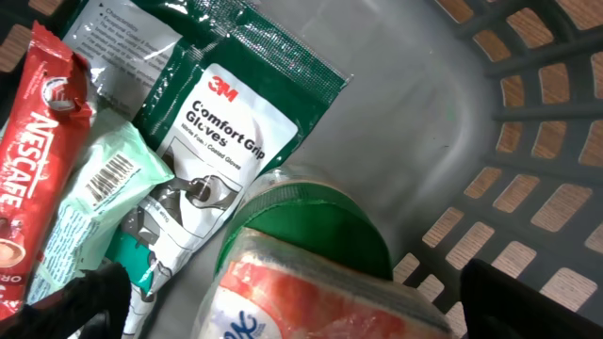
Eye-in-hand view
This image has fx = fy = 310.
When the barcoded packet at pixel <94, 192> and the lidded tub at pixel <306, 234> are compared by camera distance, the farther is the barcoded packet.
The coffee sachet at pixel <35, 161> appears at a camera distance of 13.1 cm.
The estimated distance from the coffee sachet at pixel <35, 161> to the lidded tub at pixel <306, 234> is 12.6 cm.
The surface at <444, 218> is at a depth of 17.4 cm.
